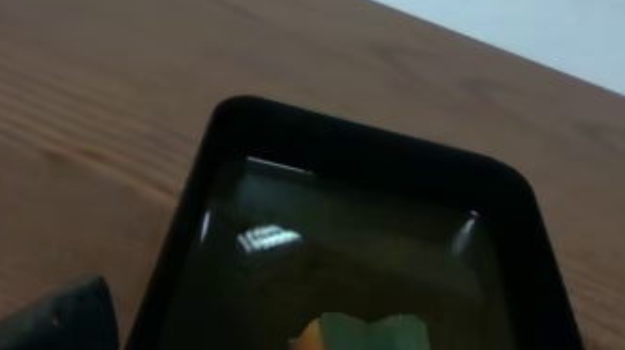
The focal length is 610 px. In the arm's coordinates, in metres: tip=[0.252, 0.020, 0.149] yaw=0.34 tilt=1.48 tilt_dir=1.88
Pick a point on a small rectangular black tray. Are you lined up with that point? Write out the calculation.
Small rectangular black tray: pixel (343, 217)
Where the gripper would land, going straight down: below the picture
Error right in the picture ≈ 0.030 m
Error up in the picture ≈ 0.197 m
Picture right, in the arm's axes = (cos(yaw), sin(yaw)) = (cos(0.34), sin(0.34)) = (0.943, 0.333)
Picture up, in the arm's axes = (-sin(yaw), cos(yaw)) = (-0.333, 0.943)
Move = error right * picture right + error up * picture up = 0.030 * (0.943, 0.333) + 0.197 * (-0.333, 0.943) = (-0.037, 0.196) m
Target = tip + move = (0.252, 0.020) + (-0.037, 0.196) = (0.215, 0.216) m
Distance to move = sqrt((-0.037)^2 + 0.196^2) = 0.199 m
Lined up (within 0.02 m)? 0.199 >= 0.02, so no
